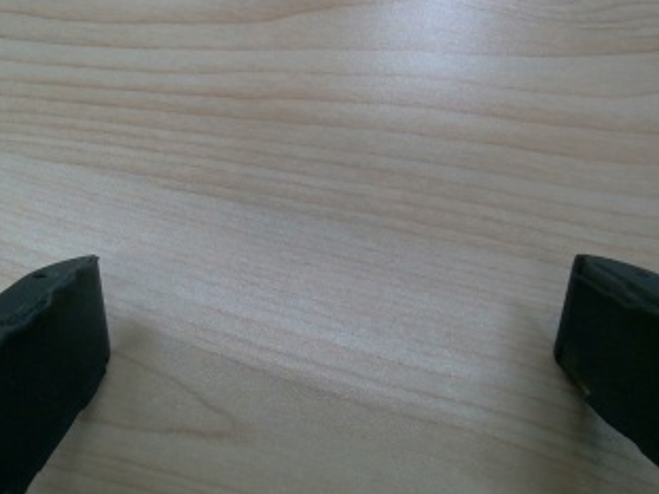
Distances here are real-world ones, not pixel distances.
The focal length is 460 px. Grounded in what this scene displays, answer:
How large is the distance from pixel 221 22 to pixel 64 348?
4.47 inches

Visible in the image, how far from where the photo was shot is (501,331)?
0.335ft

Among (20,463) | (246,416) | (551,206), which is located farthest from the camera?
(551,206)

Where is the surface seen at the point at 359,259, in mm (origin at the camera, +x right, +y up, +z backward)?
(7, -3, -108)

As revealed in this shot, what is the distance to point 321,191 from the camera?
11.5 cm

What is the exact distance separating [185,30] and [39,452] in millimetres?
122

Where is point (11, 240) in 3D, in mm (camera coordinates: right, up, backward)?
(-75, 2, -103)

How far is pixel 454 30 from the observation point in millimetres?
143

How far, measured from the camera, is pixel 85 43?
0.132 metres

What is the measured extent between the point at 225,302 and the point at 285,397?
2.4 centimetres

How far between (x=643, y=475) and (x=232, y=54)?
14.0 centimetres

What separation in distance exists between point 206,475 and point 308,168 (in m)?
0.073

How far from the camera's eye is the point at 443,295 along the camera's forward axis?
0.105m

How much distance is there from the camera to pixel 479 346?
0.101 meters

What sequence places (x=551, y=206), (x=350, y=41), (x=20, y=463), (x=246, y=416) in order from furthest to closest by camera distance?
(x=350, y=41) > (x=551, y=206) > (x=246, y=416) > (x=20, y=463)

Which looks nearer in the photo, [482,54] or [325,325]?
[325,325]

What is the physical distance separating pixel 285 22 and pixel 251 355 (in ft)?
0.335

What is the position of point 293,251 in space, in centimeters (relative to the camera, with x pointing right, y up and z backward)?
(-0.9, -0.1, -10.7)

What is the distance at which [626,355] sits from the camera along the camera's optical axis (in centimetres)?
7.6

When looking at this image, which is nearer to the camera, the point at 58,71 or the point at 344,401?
the point at 344,401

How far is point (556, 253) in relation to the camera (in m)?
0.112

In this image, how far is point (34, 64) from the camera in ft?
0.417

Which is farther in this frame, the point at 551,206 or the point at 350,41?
the point at 350,41
